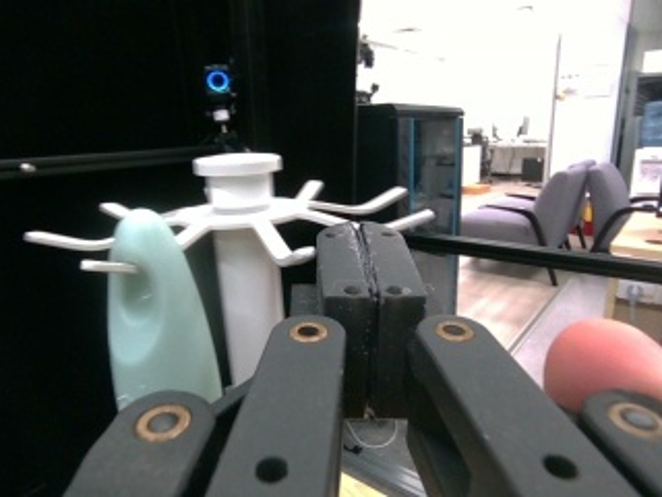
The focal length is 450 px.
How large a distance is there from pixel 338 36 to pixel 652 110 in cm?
321.8

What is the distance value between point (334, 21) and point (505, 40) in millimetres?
3607

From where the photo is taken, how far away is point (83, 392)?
3.850 feet

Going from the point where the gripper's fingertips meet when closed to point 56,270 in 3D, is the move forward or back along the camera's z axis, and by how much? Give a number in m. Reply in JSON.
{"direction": "forward", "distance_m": 0.952}

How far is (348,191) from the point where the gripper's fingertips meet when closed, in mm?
1232

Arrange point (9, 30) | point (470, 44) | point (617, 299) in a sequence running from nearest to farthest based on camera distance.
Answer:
point (9, 30)
point (617, 299)
point (470, 44)

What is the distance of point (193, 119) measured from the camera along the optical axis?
129.1cm

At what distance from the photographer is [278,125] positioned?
4.541 feet

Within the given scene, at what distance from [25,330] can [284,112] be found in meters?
0.888

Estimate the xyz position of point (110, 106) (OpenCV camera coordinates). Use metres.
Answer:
(-0.540, -0.347, 1.095)

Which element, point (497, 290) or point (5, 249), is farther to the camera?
point (497, 290)

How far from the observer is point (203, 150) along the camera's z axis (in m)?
1.290

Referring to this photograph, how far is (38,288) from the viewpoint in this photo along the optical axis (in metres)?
1.041

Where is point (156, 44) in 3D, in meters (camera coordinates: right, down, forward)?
(-0.457, -0.533, 1.169)

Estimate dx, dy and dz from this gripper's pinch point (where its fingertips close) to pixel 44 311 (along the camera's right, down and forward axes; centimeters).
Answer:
(-69.0, 14.4, 95.0)

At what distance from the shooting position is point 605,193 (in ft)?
10.158

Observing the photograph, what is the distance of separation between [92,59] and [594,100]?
3957 mm

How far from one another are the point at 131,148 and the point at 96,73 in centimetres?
18.7

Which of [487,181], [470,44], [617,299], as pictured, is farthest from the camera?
[487,181]

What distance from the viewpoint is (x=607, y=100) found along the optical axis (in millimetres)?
3702

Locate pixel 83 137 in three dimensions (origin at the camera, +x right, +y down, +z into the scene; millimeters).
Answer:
(-583, -261, 1053)

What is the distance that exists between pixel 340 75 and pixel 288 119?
0.712ft

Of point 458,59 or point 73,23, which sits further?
point 458,59

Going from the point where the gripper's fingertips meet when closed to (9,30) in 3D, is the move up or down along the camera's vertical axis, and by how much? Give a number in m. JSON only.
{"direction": "up", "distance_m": 0.458}

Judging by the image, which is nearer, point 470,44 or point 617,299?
point 617,299

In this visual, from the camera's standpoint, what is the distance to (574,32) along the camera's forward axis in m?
3.748

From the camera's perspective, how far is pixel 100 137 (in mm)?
1084
